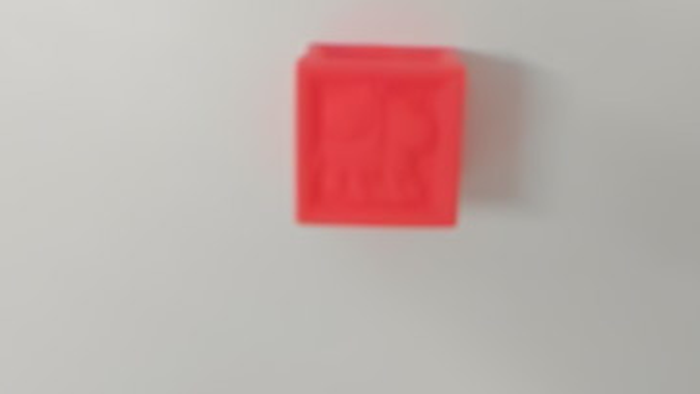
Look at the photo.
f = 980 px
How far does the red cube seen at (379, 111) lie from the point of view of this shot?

Somewhere near 31.3 centimeters.

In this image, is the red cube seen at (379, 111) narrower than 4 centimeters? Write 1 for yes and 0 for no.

0

